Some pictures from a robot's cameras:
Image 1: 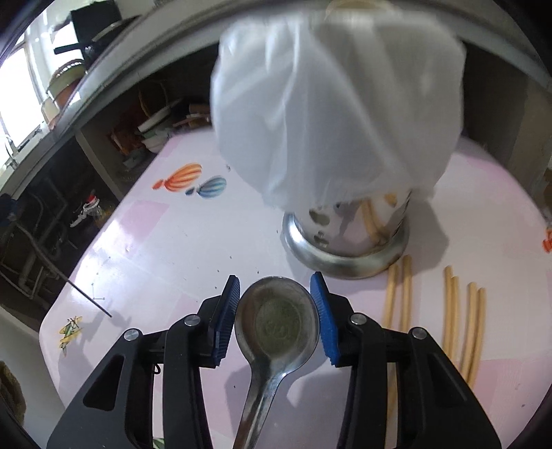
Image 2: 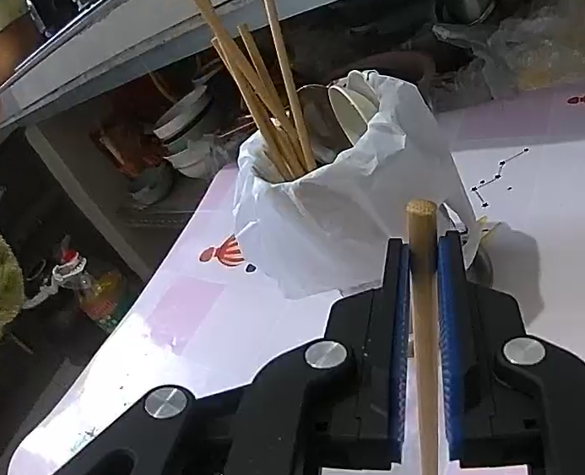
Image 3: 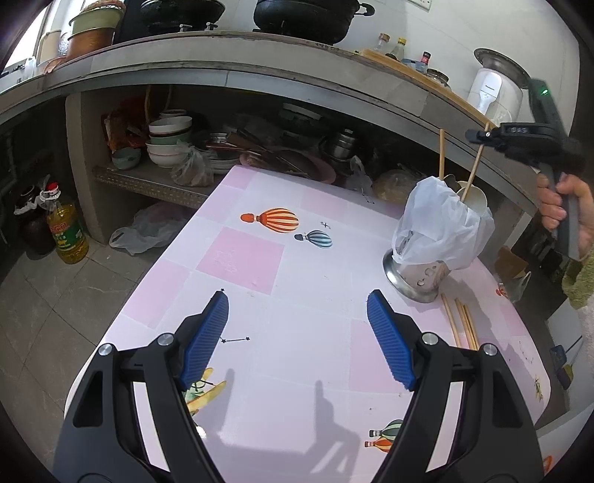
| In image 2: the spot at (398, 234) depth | 0.29 m. |
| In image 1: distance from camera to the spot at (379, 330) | 0.07 m. |
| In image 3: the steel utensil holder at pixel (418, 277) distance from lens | 0.30 m. |
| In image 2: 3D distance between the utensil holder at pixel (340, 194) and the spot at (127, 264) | 1.25 m. |
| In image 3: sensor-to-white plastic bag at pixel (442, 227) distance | 0.24 m. |
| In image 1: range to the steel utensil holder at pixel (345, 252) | 0.15 m. |
